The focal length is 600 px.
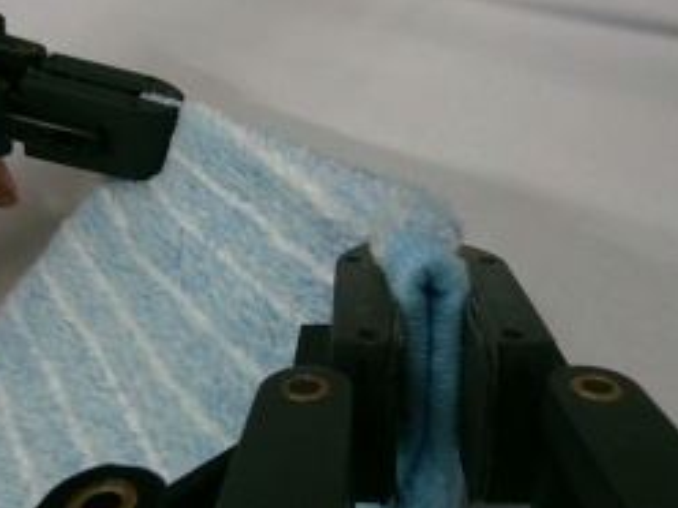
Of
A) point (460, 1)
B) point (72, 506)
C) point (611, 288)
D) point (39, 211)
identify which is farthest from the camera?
point (39, 211)

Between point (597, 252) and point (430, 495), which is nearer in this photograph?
point (430, 495)

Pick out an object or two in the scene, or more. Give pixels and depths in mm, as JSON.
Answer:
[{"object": "cloth", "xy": [129, 337], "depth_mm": 149}]

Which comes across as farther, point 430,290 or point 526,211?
point 526,211

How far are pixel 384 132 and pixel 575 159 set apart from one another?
5.3 centimetres

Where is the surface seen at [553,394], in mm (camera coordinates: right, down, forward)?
(24, 16, 66)

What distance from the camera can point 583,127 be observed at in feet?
0.446

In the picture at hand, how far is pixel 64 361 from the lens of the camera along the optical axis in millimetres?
154

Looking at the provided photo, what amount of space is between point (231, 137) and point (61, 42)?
177 millimetres

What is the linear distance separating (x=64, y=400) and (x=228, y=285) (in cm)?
5.0

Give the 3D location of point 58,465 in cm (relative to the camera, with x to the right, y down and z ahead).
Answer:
(-6.2, 4.7, 13.4)

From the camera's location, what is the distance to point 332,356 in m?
0.074

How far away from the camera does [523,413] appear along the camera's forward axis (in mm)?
74

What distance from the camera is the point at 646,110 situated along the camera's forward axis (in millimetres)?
130

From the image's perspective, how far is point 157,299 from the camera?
152mm

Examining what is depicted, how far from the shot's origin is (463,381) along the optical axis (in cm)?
8.4

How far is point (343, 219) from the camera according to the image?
119 millimetres

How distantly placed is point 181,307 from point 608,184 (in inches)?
4.02
